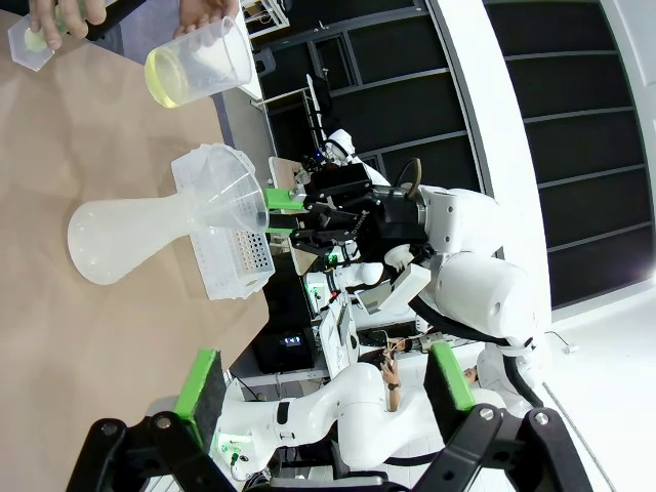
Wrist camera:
If I'm looking through this camera, how far away is the surface at column 397, row 427?
Answer: ~69.2 cm
What distance is there between the surface at column 397, row 427 and the funnel located at column 220, row 189?
Answer: ~59.7 cm
Tell me how far it is between the surface at column 75, row 370 and the surface at column 590, row 249.
Answer: ~547.0 cm
please estimate depth for the surface at column 590, row 249
Answer: ~417.3 cm
